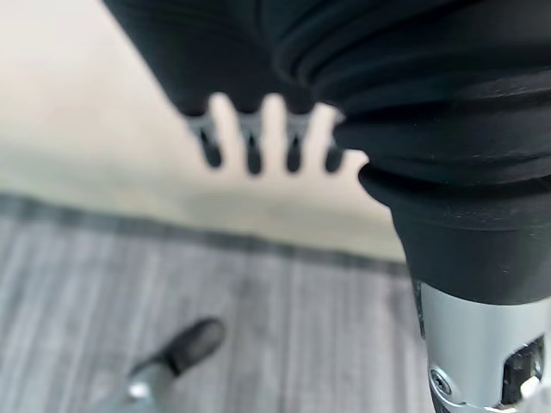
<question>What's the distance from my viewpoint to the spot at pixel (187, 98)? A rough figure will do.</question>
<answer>12 centimeters</answer>
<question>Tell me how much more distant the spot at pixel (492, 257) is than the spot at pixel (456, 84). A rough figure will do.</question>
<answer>2 centimeters</answer>
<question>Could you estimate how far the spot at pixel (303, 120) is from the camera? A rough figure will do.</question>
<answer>20 centimeters</answer>
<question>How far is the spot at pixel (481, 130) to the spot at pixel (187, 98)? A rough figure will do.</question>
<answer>11 centimeters</answer>
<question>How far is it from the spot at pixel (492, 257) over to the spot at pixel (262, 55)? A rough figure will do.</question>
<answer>10 centimeters</answer>
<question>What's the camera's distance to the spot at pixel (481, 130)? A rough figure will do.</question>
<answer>6 centimeters</answer>
